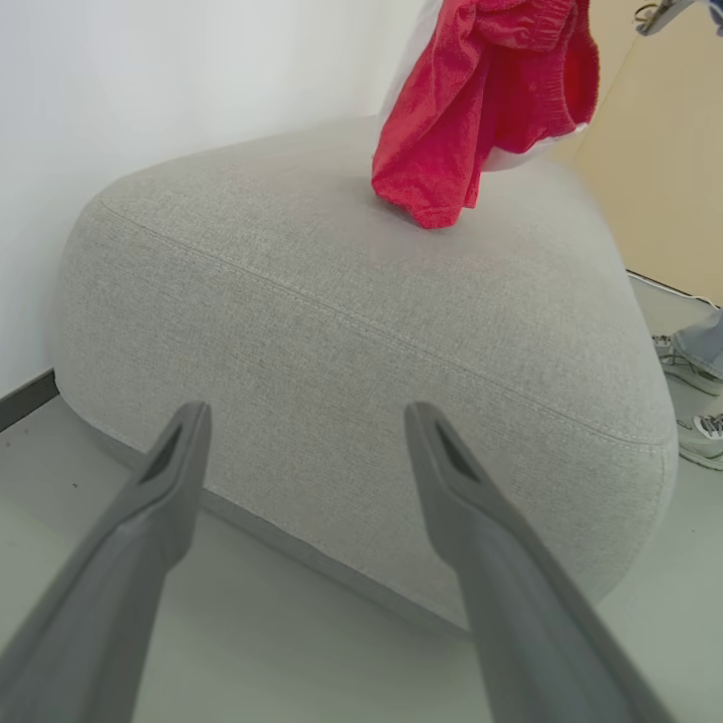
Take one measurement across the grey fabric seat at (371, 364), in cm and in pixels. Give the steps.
True span: about 50.2 cm
Endpoints: (58, 292), (673, 434)
Span in the image = sqrt((673 - 58)^2 + (434 - 292)^2) = 631 px
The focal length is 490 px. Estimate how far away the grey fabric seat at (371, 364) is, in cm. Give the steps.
Distance = focal length * true span / span in the image = 490 * 50.2 / 631 = 39.0 cm
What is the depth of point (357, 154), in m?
0.60
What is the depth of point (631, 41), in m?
1.32
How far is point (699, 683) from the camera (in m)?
0.55
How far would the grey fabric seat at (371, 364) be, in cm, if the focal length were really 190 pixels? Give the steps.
Distance = focal length * true span / span in the image = 190 * 50.2 / 631 = 15.1 cm
